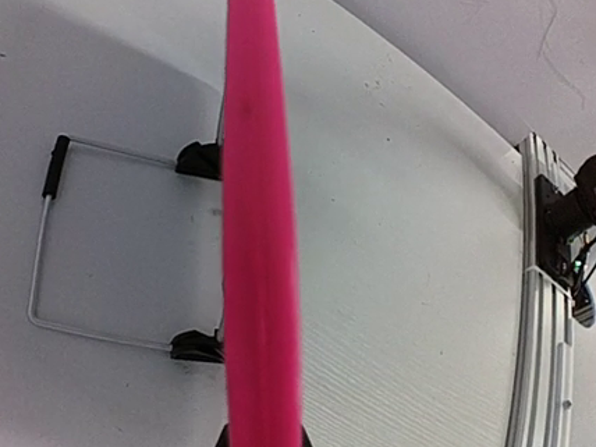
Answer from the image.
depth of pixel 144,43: 43.5cm
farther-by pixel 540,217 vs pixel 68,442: 38.7cm
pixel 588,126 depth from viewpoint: 70.3cm
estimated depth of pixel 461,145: 64.4cm
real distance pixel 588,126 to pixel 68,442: 84.1cm
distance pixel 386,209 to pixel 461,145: 23.0cm
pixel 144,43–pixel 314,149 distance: 20.5cm
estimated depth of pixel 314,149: 47.9cm
